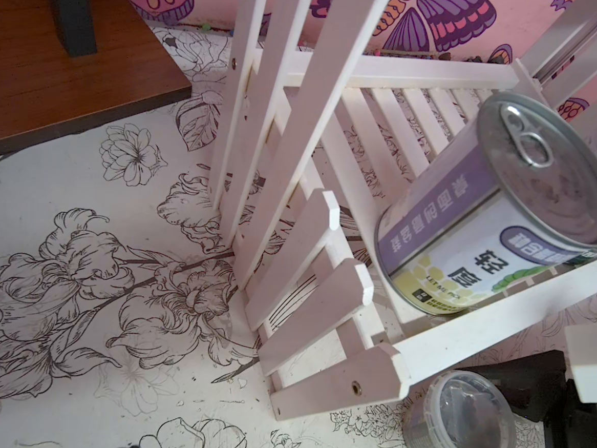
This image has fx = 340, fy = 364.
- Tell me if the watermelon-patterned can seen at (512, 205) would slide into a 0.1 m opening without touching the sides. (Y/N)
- Y
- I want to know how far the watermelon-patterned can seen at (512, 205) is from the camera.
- Approximately 12.9 cm
